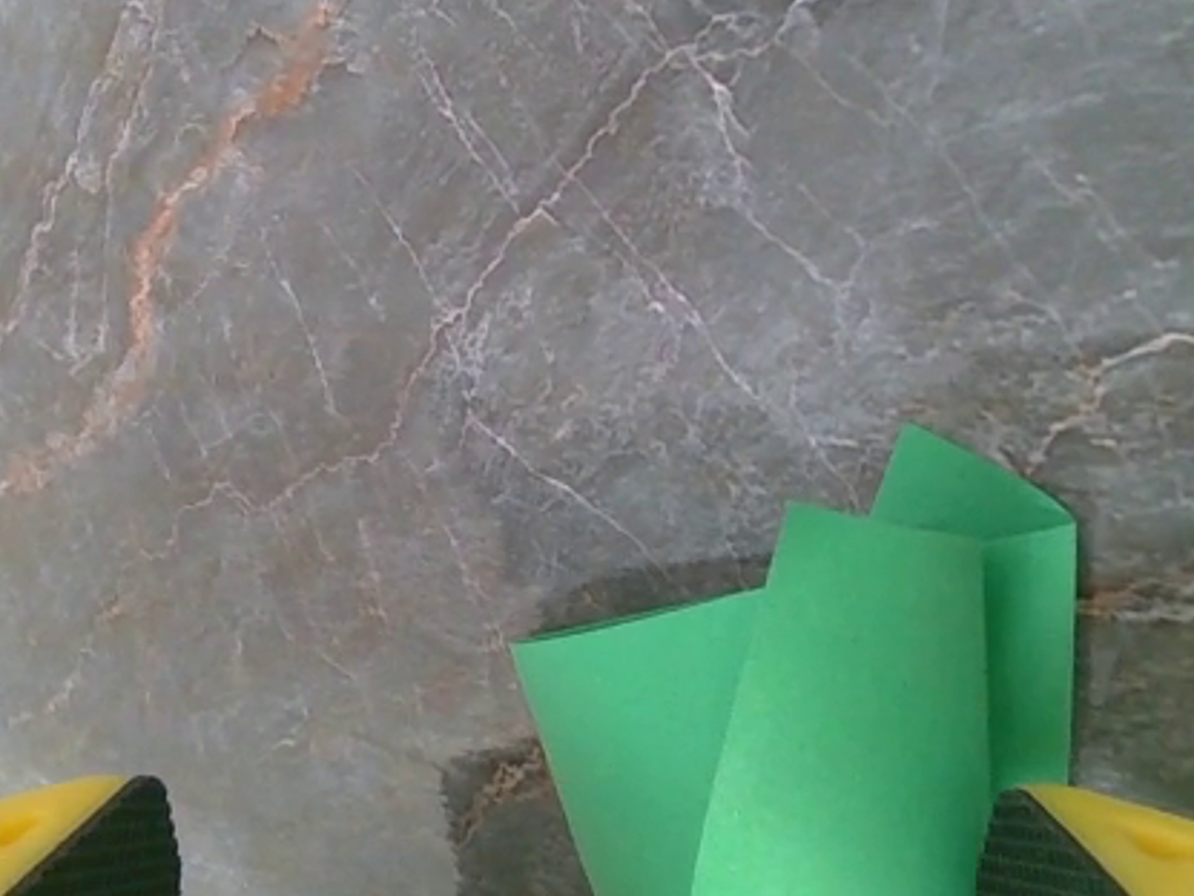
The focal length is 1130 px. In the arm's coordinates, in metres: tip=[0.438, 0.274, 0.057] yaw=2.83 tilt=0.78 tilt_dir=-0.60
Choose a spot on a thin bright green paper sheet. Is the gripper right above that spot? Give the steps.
Thin bright green paper sheet: at (782, 759)
Going straight down, the gripper lands at: (704, 748)
Gap right in the image ≈ 0.009 m
Gap up in the image ≈ 0.002 m
Image right, in the arm's axes = (cos(yaw), sin(yaw)) = (cos(2.83), sin(2.83)) = (-0.952, 0.307)
Image up, in the arm's axes = (-sin(yaw), cos(yaw)) = (-0.307, -0.952)
Move = gap right × image right + gap up × image up = 0.009 × (-0.952, 0.307) + 0.002 × (-0.307, -0.952) = (-0.009, 0.001) m
Goal = tip + move = (0.438, 0.274) + (-0.009, 0.001) = (0.429, 0.275) m
Distance to move = √((-0.009)² + 0.001²) = 0.009 m
Lined up (within 0.02 m)? 0.009 < 0.02, so yes
